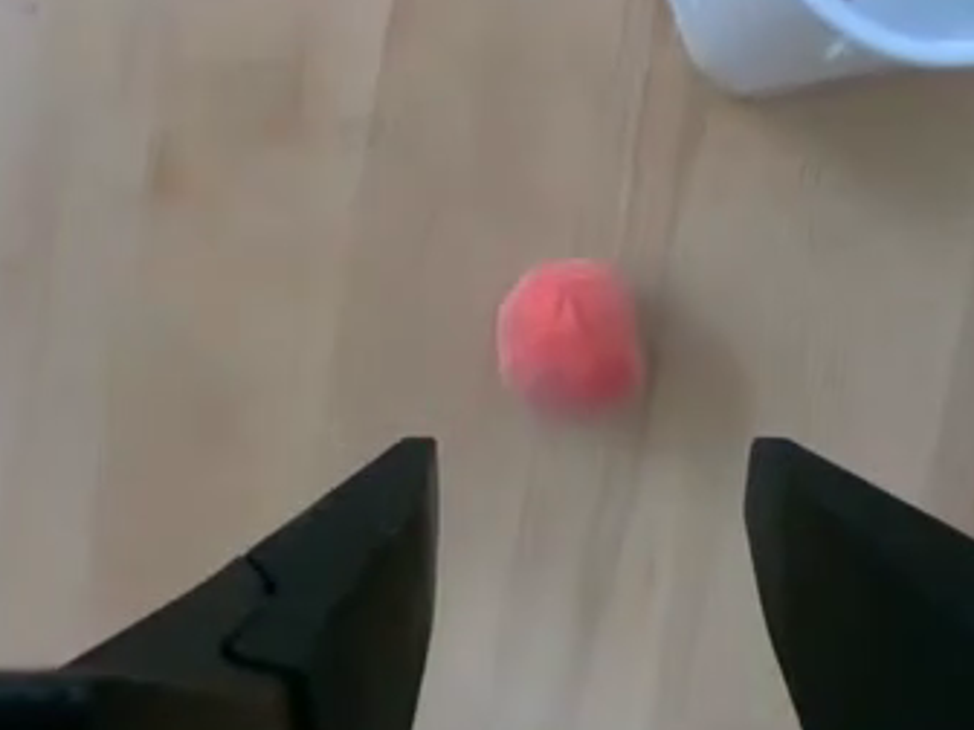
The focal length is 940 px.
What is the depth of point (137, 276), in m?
0.199
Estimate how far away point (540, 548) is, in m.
0.206
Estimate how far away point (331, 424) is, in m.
0.203
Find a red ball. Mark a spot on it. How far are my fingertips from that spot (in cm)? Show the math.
Where the fingertips would meet: pixel (612, 488), depth: about 11.0 cm
Red ball: pixel (566, 340), depth: about 18.7 cm
Forward = object depth - fingertip depth = 18.7 - 11.0 = 7.7 cm
Right of the fingertips: about -0.2 cm
Down from the fingertips: about -1.6 cm
Straight-line distance = sqrt(forward^2 + right^2 + down^2) = sqrt(7.7^2 + (-0.2)^2 + (-1.6)^2) = 7.9 cm
